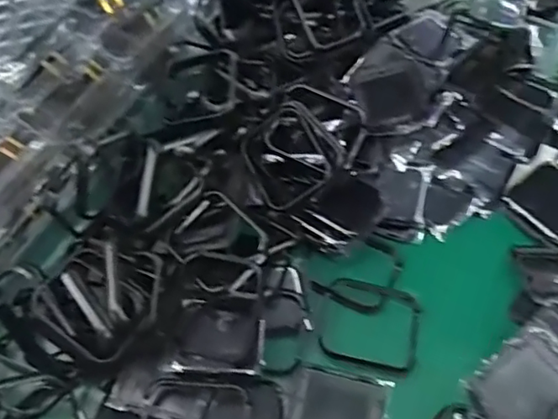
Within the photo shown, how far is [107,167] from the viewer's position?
0.930ft

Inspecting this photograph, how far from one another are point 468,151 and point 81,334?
0.21 meters

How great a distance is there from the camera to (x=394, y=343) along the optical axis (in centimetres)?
25.7

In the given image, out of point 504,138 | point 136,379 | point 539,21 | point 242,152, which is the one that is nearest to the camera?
point 136,379

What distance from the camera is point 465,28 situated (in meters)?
0.31

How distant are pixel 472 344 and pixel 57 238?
203mm

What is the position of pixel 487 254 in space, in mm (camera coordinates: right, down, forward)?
(101, 22, 279)

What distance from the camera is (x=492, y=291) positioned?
0.27 meters

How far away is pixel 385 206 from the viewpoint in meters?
0.28

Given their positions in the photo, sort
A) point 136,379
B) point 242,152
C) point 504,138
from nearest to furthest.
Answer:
point 136,379 < point 242,152 < point 504,138

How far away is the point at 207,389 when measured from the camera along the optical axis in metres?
0.24

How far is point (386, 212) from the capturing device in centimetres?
27.7

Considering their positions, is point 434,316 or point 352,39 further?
point 352,39

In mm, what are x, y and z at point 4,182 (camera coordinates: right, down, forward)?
(-120, -12, 245)

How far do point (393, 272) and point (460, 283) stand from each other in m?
0.03

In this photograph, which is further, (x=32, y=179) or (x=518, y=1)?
(x=518, y=1)

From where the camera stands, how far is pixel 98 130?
273mm

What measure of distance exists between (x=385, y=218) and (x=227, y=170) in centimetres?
8.1

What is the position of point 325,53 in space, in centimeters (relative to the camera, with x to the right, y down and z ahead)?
(2.4, -8.1, 29.6)

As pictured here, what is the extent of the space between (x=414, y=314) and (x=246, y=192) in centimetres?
9.5

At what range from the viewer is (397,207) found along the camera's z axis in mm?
279

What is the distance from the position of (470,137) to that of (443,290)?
0.08 m
